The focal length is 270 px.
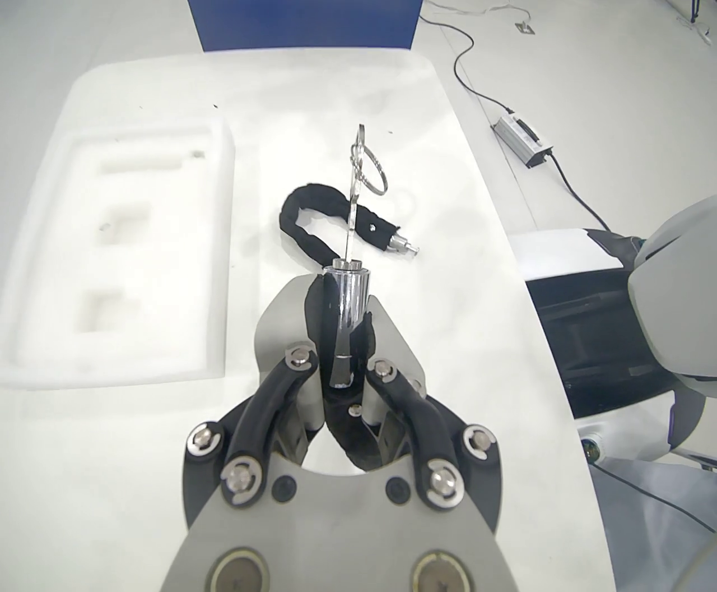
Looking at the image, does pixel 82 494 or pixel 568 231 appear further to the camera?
pixel 568 231

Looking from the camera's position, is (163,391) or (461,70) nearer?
(163,391)

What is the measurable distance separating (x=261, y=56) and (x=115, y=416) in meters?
0.549

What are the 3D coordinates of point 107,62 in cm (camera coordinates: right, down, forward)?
(-123.4, -124.6, 124.6)

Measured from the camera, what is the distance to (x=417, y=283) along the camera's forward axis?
304 millimetres

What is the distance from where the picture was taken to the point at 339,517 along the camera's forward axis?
0.176 feet

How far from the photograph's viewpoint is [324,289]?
0.114 metres

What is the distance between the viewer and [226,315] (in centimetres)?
27.6

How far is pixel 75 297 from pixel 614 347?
952mm

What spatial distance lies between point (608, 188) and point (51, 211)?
1965mm

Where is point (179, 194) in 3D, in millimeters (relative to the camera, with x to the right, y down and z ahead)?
(-179, -116, 286)

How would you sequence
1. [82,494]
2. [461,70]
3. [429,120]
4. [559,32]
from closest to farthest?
[82,494] < [429,120] < [461,70] < [559,32]

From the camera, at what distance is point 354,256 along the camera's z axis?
31.0 cm

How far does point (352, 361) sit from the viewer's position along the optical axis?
4.49 inches

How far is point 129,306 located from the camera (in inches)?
9.45

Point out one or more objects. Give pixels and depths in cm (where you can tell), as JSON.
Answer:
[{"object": "black-sleeved chain", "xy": [292, 217]}, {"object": "key", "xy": [355, 191]}, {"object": "loose metal pin", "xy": [404, 245], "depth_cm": 31.0}, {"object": "power adapter", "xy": [521, 138], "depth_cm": 119.9}, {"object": "white foam insert", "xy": [56, 252], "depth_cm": 25.6}, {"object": "chrome lock cylinder", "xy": [348, 292], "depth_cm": 10.9}]

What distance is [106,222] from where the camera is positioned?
0.886 feet
